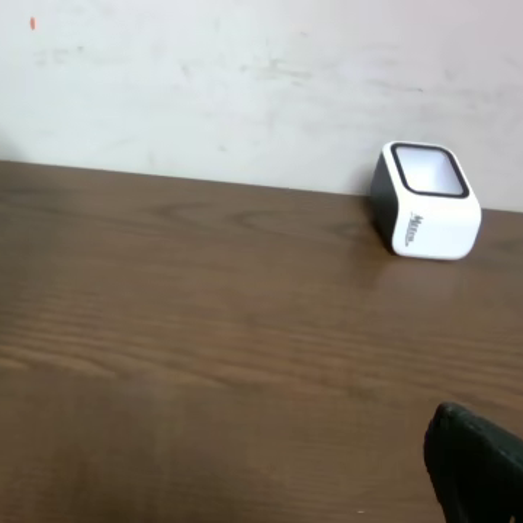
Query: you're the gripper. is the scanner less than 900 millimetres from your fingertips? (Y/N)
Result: Y.
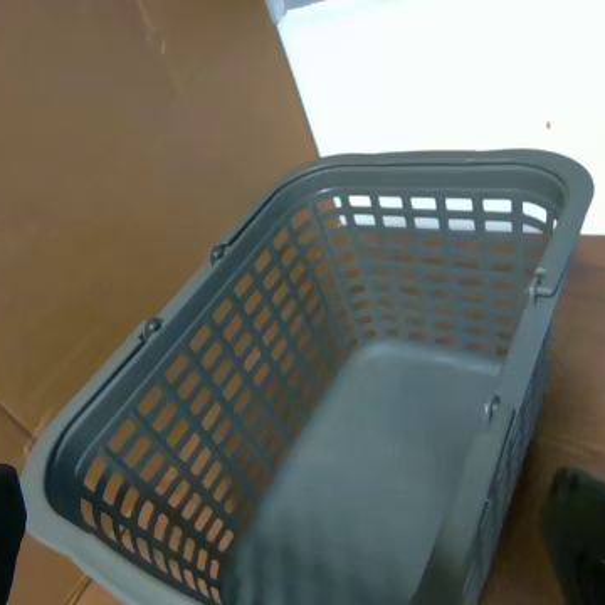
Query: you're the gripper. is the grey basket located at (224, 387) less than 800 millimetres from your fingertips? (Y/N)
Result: Y.
